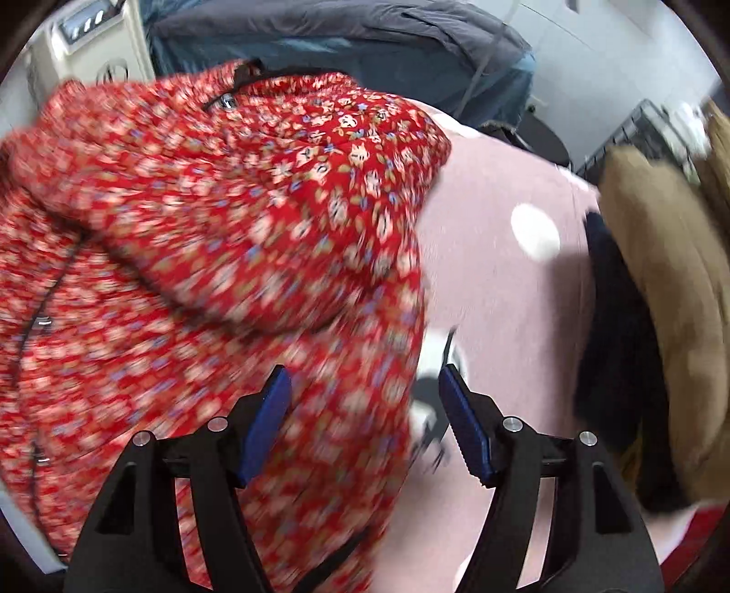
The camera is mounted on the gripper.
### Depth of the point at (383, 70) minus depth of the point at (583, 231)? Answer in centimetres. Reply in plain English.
22.2 cm behind.

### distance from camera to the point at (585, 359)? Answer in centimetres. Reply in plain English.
Roughly 20.5 cm from the viewpoint.

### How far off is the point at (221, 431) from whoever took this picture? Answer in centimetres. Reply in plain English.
6.7 cm, roughly.

